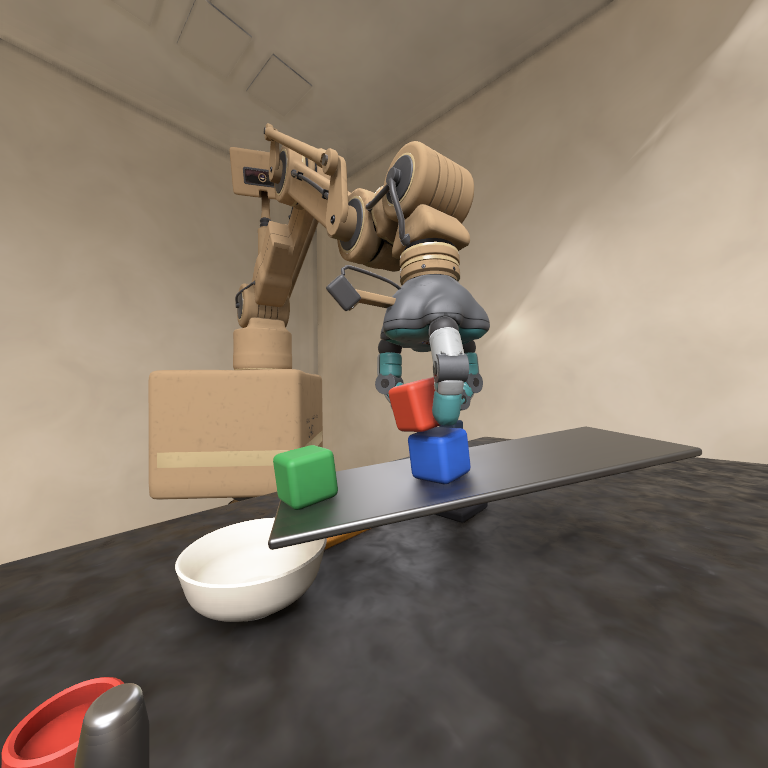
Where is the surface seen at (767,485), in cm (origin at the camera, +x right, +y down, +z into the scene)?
(74.5, 19.7, 63.3)

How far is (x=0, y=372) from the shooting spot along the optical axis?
1567 mm

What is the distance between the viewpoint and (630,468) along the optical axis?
10.85 inches

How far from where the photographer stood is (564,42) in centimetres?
159.0

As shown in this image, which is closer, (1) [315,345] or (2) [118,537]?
(2) [118,537]

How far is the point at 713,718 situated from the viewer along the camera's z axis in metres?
0.19

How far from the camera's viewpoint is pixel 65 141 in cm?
174.7

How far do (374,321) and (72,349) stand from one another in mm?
1777

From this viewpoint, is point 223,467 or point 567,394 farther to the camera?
point 567,394

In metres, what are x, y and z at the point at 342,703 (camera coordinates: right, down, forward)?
(-0.026, 0.201, 0.204)

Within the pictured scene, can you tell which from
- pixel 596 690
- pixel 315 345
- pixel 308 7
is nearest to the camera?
pixel 596 690

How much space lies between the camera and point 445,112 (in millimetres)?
2041

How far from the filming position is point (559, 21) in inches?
60.58

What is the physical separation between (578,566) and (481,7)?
2227 millimetres

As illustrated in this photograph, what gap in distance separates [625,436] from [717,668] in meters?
0.19

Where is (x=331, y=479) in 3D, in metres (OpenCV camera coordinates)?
(-0.044, 0.081, 0.275)

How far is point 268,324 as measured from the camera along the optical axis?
0.85 metres

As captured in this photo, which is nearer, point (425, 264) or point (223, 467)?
point (425, 264)

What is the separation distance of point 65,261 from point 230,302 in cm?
86.4

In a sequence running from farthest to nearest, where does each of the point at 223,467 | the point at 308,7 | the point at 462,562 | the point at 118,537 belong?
1. the point at 308,7
2. the point at 223,467
3. the point at 118,537
4. the point at 462,562

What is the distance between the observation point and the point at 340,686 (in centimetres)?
21.6

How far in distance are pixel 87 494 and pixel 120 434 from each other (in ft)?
1.13

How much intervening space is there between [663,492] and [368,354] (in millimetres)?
2050
